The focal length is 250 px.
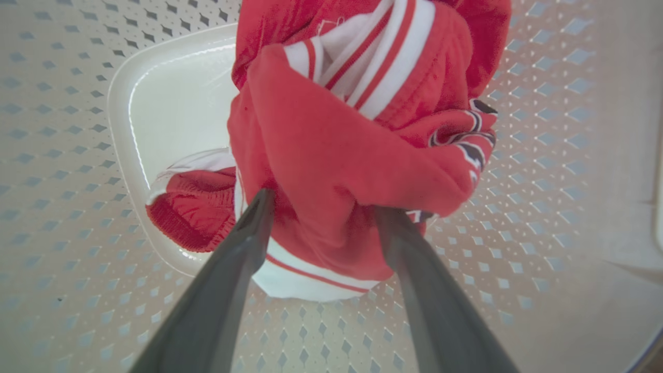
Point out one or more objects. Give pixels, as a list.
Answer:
- red jersey (320, 145)

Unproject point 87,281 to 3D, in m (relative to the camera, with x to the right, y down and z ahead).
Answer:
(-0.143, 0.060, 0.145)

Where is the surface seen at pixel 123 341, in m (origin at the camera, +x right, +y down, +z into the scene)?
(-0.123, 0.097, 0.148)

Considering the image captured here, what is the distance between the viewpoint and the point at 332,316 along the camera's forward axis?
182 mm

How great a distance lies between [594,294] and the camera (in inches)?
4.87

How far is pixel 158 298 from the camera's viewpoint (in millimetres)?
183

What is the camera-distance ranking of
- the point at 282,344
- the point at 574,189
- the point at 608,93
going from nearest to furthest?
1. the point at 608,93
2. the point at 574,189
3. the point at 282,344

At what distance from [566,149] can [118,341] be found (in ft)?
0.924

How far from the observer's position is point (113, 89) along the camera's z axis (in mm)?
162

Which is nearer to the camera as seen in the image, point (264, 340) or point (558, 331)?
point (558, 331)

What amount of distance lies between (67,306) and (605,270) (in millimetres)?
284

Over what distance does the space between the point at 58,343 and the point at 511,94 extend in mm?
299

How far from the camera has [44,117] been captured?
4.89 inches

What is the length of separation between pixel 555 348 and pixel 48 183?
0.275 metres

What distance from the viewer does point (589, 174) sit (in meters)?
0.129

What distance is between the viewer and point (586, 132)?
0.417ft

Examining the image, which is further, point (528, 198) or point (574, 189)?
point (528, 198)

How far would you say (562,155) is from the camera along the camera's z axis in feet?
0.461
